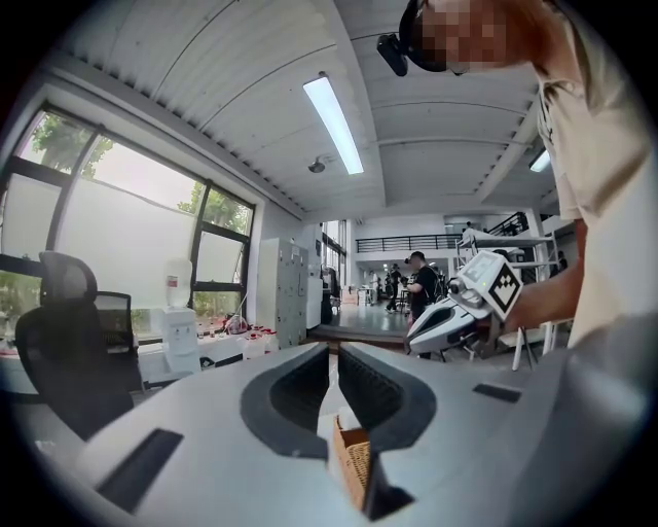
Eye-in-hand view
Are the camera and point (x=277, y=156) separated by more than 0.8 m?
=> Yes
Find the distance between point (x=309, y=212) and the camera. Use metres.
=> 3.67
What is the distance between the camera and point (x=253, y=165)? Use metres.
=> 2.04
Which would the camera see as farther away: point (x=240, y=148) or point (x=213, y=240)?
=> point (x=213, y=240)
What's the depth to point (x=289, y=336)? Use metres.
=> 2.42
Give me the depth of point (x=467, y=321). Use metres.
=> 0.17
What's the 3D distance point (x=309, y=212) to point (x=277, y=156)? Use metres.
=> 1.79
